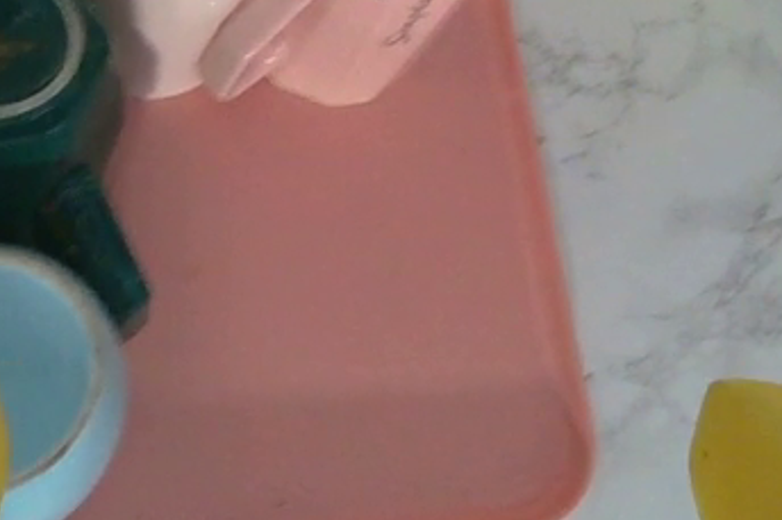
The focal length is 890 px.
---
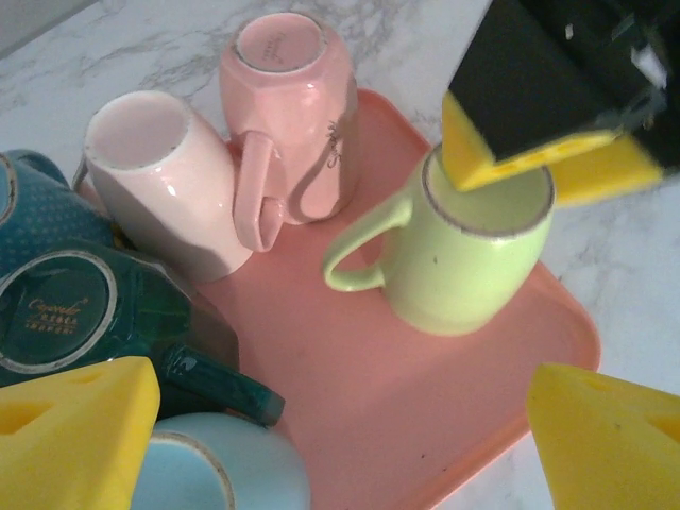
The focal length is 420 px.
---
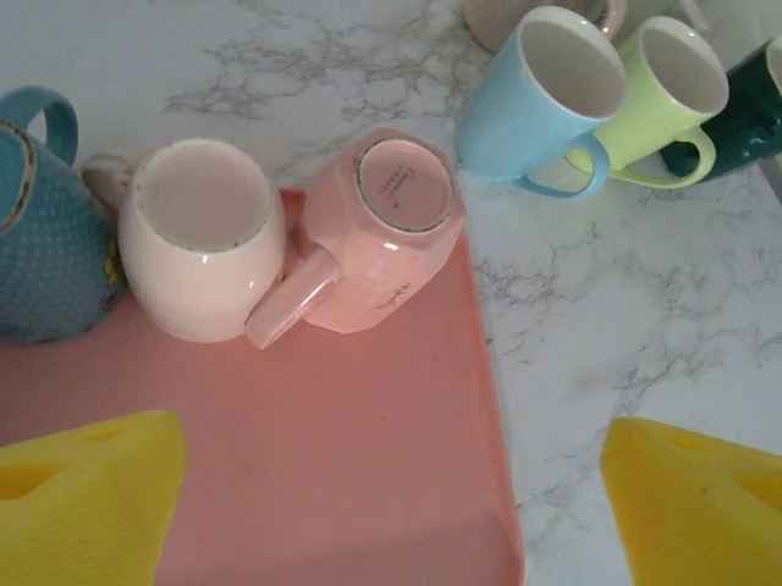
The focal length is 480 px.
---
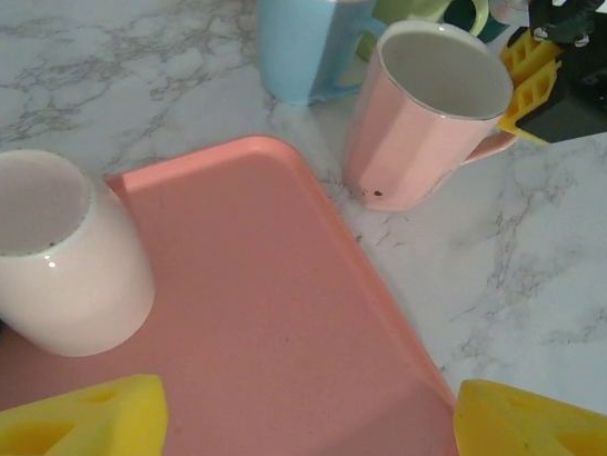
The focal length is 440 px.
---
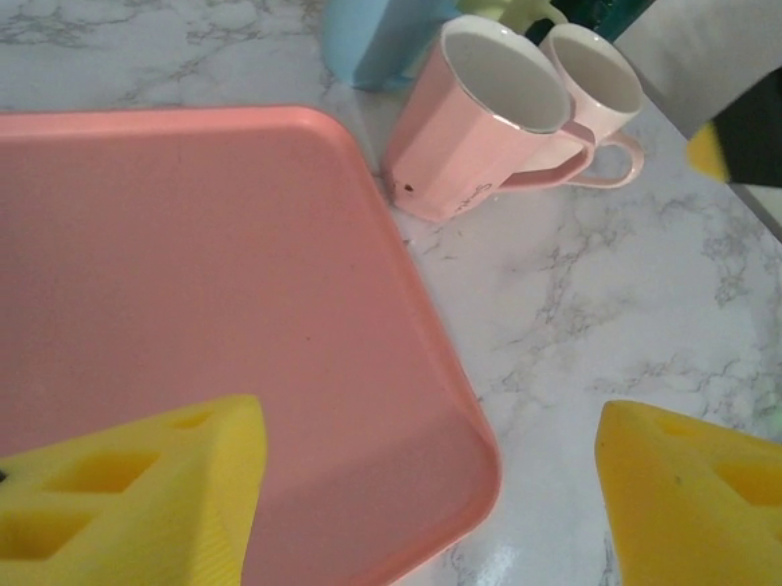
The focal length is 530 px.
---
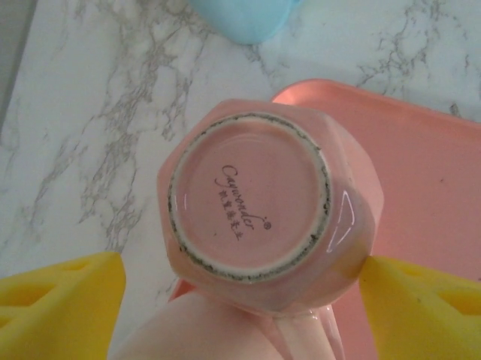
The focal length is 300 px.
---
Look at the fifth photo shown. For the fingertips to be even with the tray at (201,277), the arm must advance 16 centimeters.
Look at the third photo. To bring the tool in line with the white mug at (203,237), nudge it left.
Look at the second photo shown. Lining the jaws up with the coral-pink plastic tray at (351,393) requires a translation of 0 centimeters to the right and 12 centimeters down.
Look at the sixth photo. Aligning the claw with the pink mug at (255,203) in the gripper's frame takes 0 centimeters to the right and 3 centimeters up.
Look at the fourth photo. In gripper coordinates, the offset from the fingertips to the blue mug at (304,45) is 1 centimeter to the left, 6 centimeters up and 27 centimeters forward.
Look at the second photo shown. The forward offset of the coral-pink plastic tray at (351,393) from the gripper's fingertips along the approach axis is 10 centimeters.
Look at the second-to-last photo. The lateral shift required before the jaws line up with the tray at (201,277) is 12 centimeters to the left.
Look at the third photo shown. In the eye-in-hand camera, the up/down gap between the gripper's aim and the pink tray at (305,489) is 15 centimeters down.
